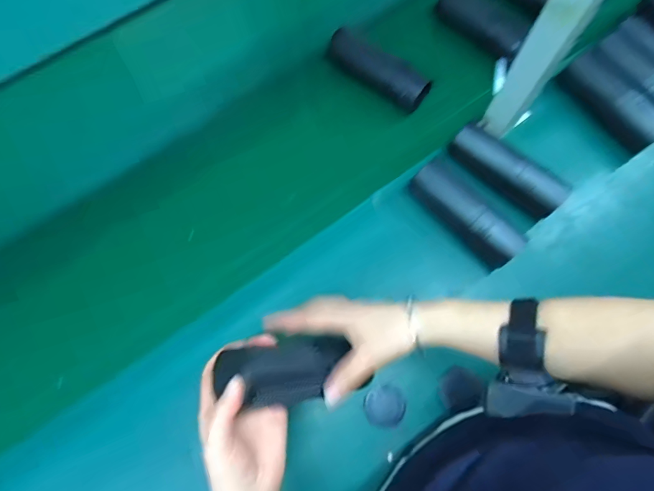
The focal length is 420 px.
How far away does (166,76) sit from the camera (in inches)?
38.98

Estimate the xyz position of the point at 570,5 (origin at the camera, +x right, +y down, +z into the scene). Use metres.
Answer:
(0.245, -0.241, 0.416)

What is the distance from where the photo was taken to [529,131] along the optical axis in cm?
68.9

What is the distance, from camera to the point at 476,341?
0.36 metres

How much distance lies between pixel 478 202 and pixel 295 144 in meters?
0.60

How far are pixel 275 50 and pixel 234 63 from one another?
105 mm

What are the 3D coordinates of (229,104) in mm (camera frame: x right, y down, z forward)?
(-242, -349, 1042)

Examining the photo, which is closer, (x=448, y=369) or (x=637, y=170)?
(x=448, y=369)

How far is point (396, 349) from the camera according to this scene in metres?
0.38

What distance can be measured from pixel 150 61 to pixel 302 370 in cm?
87.8

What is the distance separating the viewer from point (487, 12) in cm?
69.4

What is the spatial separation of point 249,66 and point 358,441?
0.88 meters

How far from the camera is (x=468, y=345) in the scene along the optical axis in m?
0.37

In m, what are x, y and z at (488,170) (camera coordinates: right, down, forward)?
(0.219, -0.102, 0.564)

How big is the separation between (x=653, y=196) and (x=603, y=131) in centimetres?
11.7

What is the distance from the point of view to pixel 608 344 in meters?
0.32

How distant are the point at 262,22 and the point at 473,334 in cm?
91.1

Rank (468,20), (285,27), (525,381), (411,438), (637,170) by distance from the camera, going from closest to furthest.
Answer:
(525,381) → (411,438) → (637,170) → (468,20) → (285,27)

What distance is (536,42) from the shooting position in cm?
46.9

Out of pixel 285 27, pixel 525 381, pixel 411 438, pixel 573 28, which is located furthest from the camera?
pixel 285 27

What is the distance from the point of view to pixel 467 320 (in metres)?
0.37

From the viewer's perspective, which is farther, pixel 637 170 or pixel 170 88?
pixel 170 88

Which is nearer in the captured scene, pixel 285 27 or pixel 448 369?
pixel 448 369
